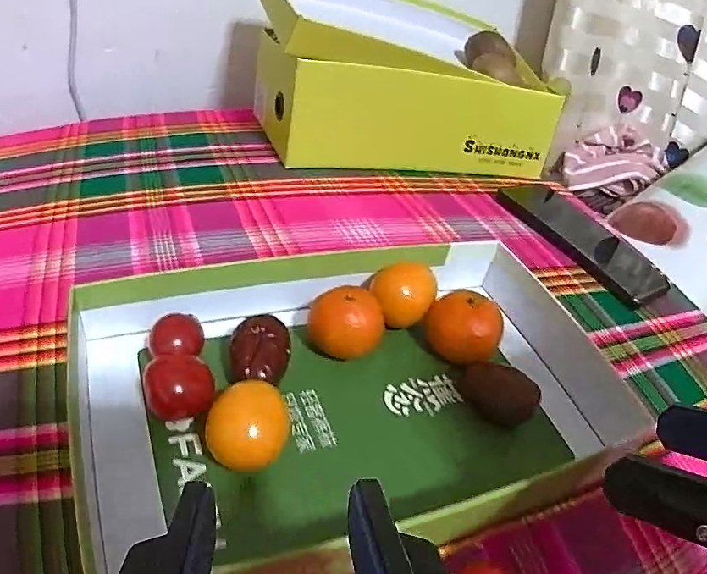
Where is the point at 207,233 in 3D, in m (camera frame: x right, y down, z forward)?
(-0.094, -0.037, 0.332)

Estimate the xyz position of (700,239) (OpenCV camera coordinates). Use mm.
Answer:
(402, -69, 505)

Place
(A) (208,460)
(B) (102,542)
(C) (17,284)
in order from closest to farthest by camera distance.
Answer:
(B) (102,542), (A) (208,460), (C) (17,284)

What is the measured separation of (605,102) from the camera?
0.707 metres

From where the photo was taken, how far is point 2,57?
17.17 inches

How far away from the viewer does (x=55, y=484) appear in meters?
0.173

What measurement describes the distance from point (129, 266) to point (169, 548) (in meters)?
0.240

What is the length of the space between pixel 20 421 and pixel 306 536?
0.137 meters

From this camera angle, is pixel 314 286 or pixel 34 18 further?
pixel 34 18

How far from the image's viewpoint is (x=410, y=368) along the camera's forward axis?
260mm

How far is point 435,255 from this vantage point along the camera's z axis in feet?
0.977

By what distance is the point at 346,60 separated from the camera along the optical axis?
0.385 metres

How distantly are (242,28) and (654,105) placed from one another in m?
0.634

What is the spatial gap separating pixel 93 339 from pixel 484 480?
199 millimetres

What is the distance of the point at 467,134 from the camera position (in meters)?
0.461

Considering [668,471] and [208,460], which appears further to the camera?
[208,460]

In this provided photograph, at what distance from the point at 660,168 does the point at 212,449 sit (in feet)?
2.672

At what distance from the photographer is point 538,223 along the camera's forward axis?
0.418m

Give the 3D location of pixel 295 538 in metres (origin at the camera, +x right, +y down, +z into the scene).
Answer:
(-0.020, 0.093, 0.177)

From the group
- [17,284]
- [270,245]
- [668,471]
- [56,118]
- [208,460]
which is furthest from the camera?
[56,118]

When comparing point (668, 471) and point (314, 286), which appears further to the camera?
point (314, 286)

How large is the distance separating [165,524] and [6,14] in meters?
0.541

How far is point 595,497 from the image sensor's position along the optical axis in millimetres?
217
